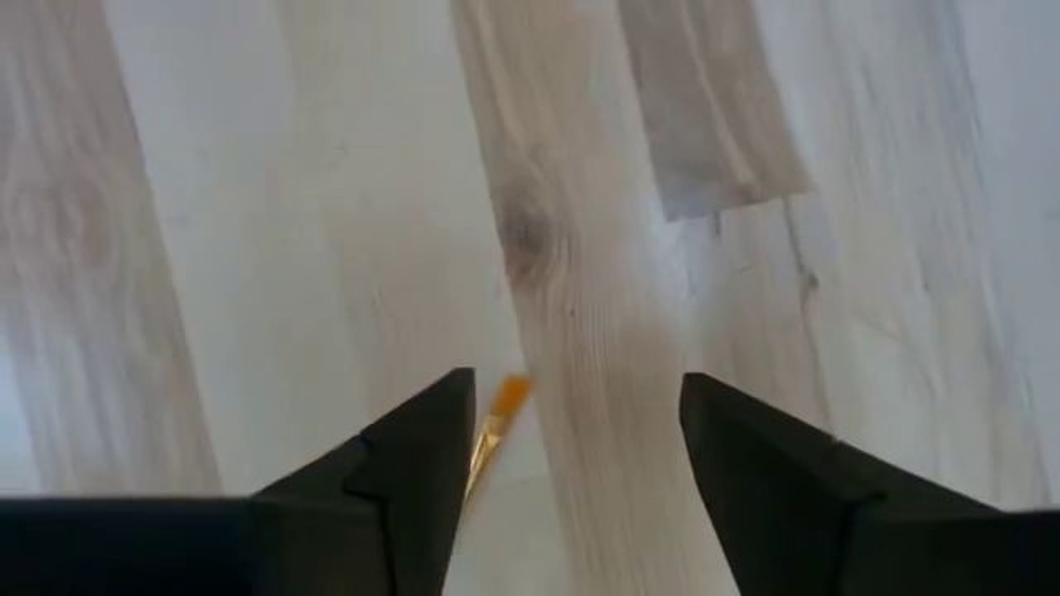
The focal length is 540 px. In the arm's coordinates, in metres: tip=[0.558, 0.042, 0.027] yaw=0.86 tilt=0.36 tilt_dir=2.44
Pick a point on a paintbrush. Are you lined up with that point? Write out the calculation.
Paintbrush: pixel (507, 398)
Where the gripper would land: (571, 371)
Offset right in the picture ≈ -0.017 m
Offset up in the picture ≈ -0.008 m
Picture right, in the arm's axes = (cos(yaw), sin(yaw)) = (cos(0.86), sin(0.86)) = (0.652, 0.758)
Picture up, in the arm's axes = (-sin(yaw), cos(yaw)) = (-0.758, 0.652)
Move = offset right × picture right + offset up × picture up = -0.017 × (0.652, 0.758) + (-0.008) × (-0.758, 0.652) = (-0.005, -0.018) m
Goal = tip + move = (0.558, 0.042) + (-0.005, -0.018) = (0.553, 0.024) m
Distance to move = √((-0.005)² + (-0.018)²) = 0.019 m
Lined up (within 0.02 m)? 0.019 < 0.02, so yes
